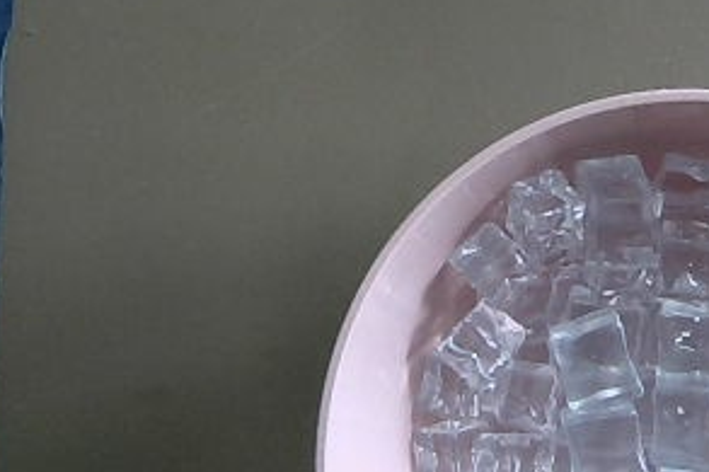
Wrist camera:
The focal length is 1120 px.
the ice seen at (589,344) how wide
[m] Tell me briefly.
0.022 m wide.
Tell me the distance from the camera to the ice seen at (589,344). [m] Tell me briefly.
0.341 m.
